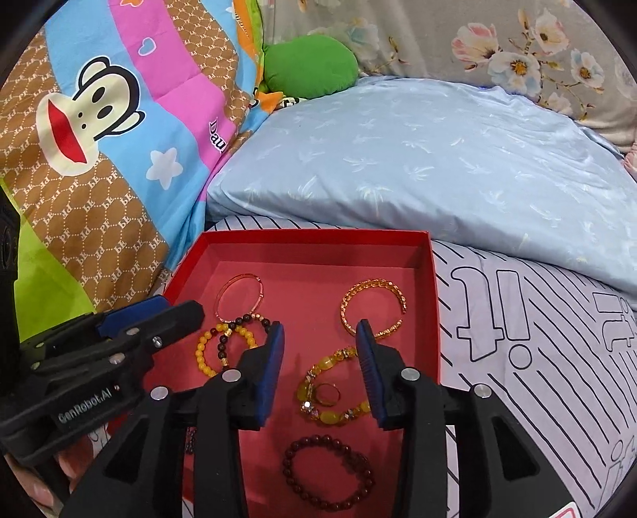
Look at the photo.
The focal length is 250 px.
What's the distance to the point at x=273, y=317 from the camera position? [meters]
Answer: About 0.227m.
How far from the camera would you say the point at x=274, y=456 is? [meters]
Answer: About 0.144m.
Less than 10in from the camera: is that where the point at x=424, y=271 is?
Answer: Yes.
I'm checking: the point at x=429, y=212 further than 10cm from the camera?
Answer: Yes.
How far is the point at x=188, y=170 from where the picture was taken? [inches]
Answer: About 12.9in.
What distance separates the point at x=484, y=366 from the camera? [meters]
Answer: About 0.156m.
